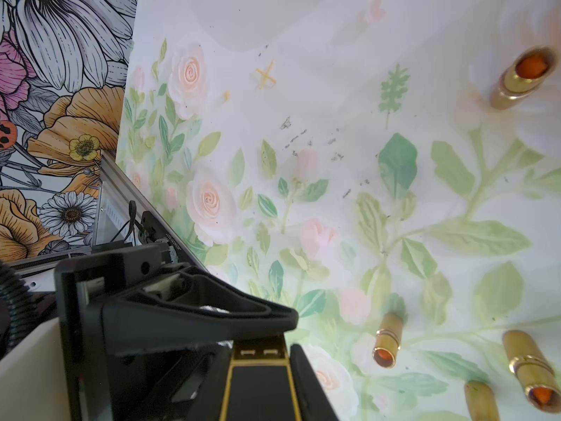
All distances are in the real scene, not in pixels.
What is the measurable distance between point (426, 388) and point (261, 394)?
0.246 metres

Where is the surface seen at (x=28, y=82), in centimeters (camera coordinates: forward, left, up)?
(37.1, 43.0, 20.4)

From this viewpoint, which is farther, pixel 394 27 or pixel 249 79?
pixel 249 79

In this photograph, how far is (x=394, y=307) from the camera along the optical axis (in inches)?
9.52

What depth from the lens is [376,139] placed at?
235 millimetres

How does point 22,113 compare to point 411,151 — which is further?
point 22,113

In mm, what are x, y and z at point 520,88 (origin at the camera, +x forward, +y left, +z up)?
(153, -138, 65)

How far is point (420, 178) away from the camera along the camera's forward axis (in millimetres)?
220

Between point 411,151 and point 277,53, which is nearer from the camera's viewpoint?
point 411,151

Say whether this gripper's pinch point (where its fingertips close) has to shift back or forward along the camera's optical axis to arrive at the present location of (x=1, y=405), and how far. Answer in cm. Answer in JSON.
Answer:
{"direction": "back", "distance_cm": 2.7}

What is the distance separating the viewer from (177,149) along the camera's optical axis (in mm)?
387

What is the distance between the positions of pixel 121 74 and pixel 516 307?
2.197 ft

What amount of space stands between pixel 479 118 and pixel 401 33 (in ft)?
0.302

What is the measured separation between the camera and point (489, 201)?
7.84 inches

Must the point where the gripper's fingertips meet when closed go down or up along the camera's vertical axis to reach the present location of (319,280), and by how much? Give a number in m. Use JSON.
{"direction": "down", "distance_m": 0.022}

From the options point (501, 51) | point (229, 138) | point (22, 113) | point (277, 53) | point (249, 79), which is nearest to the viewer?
point (501, 51)

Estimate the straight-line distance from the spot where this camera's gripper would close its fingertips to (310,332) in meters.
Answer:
0.222

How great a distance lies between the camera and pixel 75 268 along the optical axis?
0.095 meters

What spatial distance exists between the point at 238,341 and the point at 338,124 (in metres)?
0.217

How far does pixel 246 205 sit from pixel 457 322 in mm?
249

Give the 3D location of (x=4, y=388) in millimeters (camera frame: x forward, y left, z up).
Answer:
(67, 92, -55)

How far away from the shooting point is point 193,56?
0.347 meters

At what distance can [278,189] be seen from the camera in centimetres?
29.4

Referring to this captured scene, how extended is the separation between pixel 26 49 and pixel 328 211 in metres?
0.528

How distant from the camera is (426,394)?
0.770ft

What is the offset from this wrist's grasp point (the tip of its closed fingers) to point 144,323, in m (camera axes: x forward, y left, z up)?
(0.000, 0.049, 0.010)

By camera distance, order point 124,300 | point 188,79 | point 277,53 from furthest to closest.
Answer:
point 188,79 → point 277,53 → point 124,300
